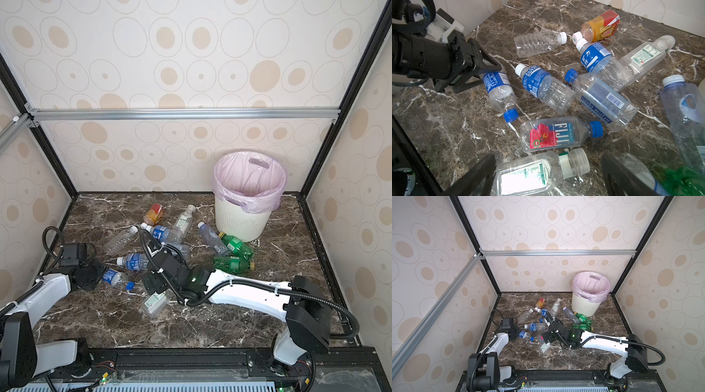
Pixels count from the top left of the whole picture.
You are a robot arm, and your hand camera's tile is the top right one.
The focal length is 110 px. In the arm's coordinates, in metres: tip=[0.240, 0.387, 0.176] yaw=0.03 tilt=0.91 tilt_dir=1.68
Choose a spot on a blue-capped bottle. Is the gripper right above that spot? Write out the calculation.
Blue-capped bottle: at (500, 91)
Where the gripper would land: (554, 155)
Offset right in the image ≈ -0.113 m
Offset up in the image ≈ 0.119 m
Image right, in the arm's axes = (cos(yaw), sin(yaw)) = (cos(0.03), sin(0.03)) = (1.000, 0.030)
Image up, in the arm's axes = (-sin(yaw), cos(yaw)) = (-0.030, 1.000)
Move = offset right × image right + offset up × image up = -0.113 × (1.000, 0.030) + 0.119 × (-0.030, 1.000) = (-0.117, 0.116) m
New position = tip + move = (0.240, 0.387) + (-0.117, 0.116) = (0.123, 0.503) m
Length of the move = √((-0.117)² + 0.116²) = 0.165 m
Lined up (within 0.02 m)? 0.165 ≥ 0.02, so no
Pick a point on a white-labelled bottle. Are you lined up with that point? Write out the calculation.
White-labelled bottle: at (524, 178)
Where the gripper would land: (554, 155)
Offset right in the image ≈ -0.048 m
Offset up in the image ≈ -0.031 m
Image right, in the arm's axes = (cos(yaw), sin(yaw)) = (cos(0.03), sin(0.03)) = (1.000, 0.030)
Image up, in the arm's axes = (-sin(yaw), cos(yaw)) = (-0.030, 1.000)
Move = offset right × image right + offset up × image up = -0.048 × (1.000, 0.030) + (-0.031) × (-0.030, 1.000) = (-0.047, -0.032) m
New position = tip + move = (0.240, 0.387) + (-0.047, -0.032) = (0.193, 0.355) m
Length of the move = √((-0.047)² + (-0.032)²) = 0.057 m
Lined up (within 0.02 m)? 0.057 ≥ 0.02, so no
